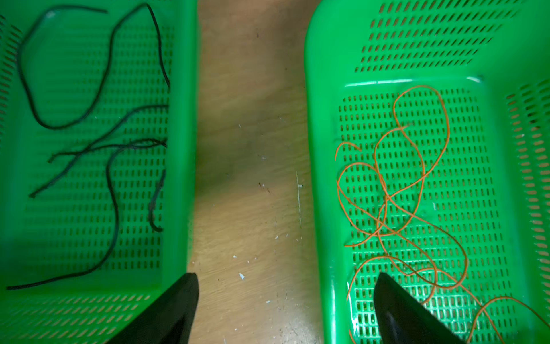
Need to align with the green plastic basket at pixel (470, 48): what's my horizontal and vertical correction? Reply in plain English.
Answer: Move 19.8 cm right and 10.9 cm up to align with the green plastic basket at pixel (470, 48).
Please tell me the depth of the green plastic basket at pixel (470, 48) as seen from the camera. Reply in plain English.
Answer: The camera is 20.2 cm from the green plastic basket at pixel (470, 48).
